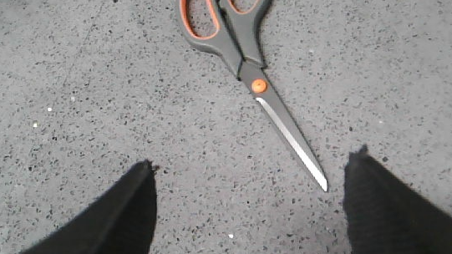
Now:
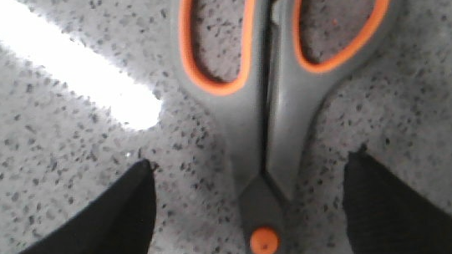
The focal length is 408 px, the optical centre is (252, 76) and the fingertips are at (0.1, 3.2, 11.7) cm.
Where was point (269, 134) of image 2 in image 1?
[238, 41]
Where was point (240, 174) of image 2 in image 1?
[233, 61]
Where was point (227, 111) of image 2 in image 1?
[216, 40]
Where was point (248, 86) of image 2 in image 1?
[221, 29]
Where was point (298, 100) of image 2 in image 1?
[243, 24]
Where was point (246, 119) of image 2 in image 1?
[225, 39]
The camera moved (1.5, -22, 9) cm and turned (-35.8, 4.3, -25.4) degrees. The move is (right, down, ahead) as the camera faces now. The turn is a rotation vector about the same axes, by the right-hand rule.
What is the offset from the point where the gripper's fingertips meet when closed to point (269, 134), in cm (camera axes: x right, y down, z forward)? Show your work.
Same point in image 1: (238, 41)
Lens distortion: small
With the camera's turn undone = (238, 41) rotated by (35.8, -4.3, 25.4) degrees = (289, -277)
Disparity in y = -277 - 134 = -411 px
Pixels from centre = -277 - 76 = -353 px
Depth = (focal length * move down - pixels from centre * move ahead) / disparity = (408 * (-22) - (-353) * 9) / (-411) = (-8976 - (-3177)) / (-411) = -5799 / (-411) = 14.1 cm
Right of the camera = (x - centre x) * depth / focal length = (269 - 252) * 14.1 / 408 = 0.6 cm
Down from the camera = (y - centre y) * depth / focal length = (134 - 76) * 14.1 / 408 = 2.0 cm
Offset = (right, down, depth) - fingertips = (0.6, 2.0, 14.1) - (0.1, 3.2, 11.7) = (0.5, -1.2, 2.4) cm
If I closed now, would that point be between the fingertips? no
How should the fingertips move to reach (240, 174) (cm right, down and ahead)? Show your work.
Same point in image 1: (233, 61)
Lens distortion: small
With the camera's turn undone = (233, 61) rotated by (35.8, -4.3, 25.4) degrees = (272, -250)
Disparity in y = -250 - 174 = -424 px
Pixels from centre = -250 - 76 = -326 px
Depth = (focal length * move down - pixels from centre * move ahead) / disparity = (408 * (-22) - (-326) * 9) / (-424) = (-8976 - (-2934)) / (-424) = -6042 / (-424) = 14.2 cm
Right of the camera = (x - centre x) * depth / focal length = (240 - 252) * 14.2 / 408 = -0.4 cm
Down from the camera = (y - centre y) * depth / focal length = (174 - 76) * 14.2 / 408 = 3.4 cm
Offset = (right, down, depth) - fingertips = (-0.4, 3.4, 14.2) - (0.1, 3.2, 11.7) = (-0.5, 0.2, 2.5) cm
If I closed now, would that point be between the fingertips? no
